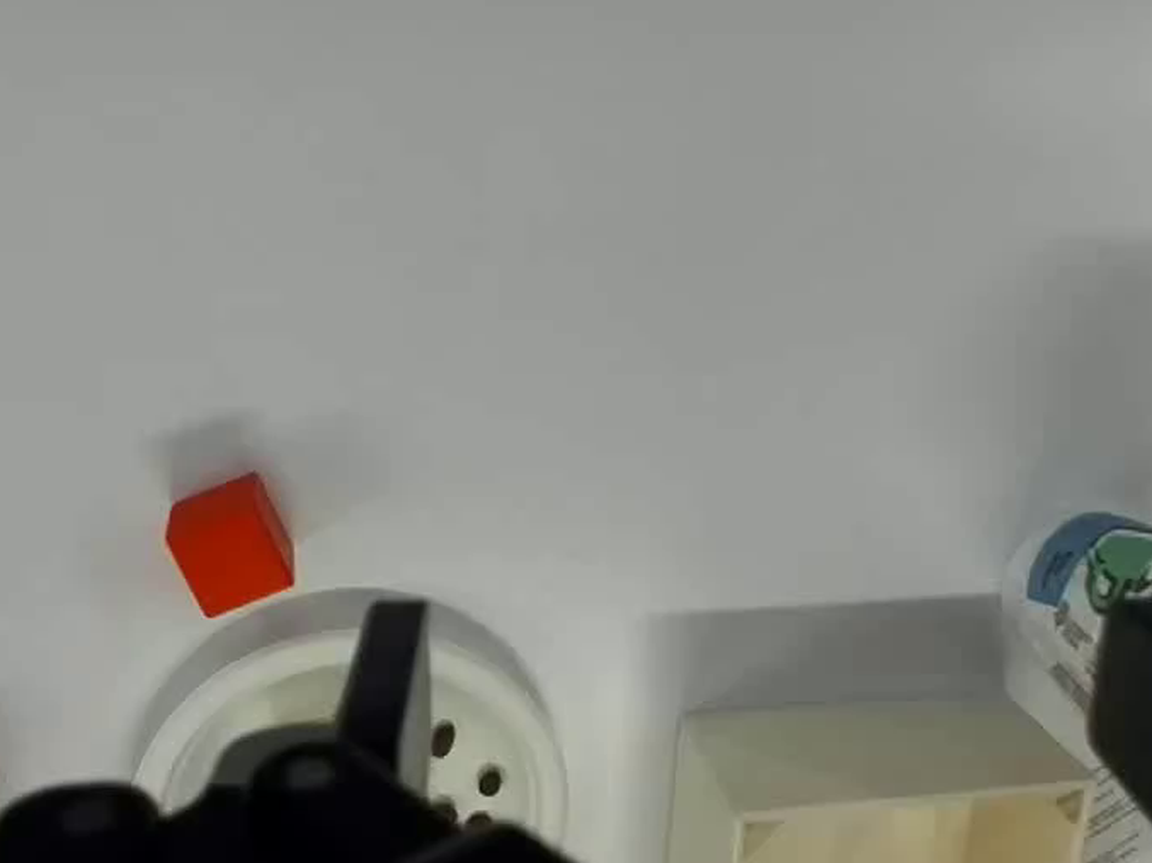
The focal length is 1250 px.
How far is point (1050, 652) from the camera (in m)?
0.442
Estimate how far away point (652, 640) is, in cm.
44.2
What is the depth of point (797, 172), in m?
0.389
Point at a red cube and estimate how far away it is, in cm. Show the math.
Pixel: (227, 540)
Endpoints: (207, 489), (251, 601)
Apparent size = sqrt((251 - 207)^2 + (601 - 489)^2) = 120 px
True size ≈ 3.8 cm
Depth = focal length * true size / apparent size = 1250 * 3.8 / 120 = 39.6 cm
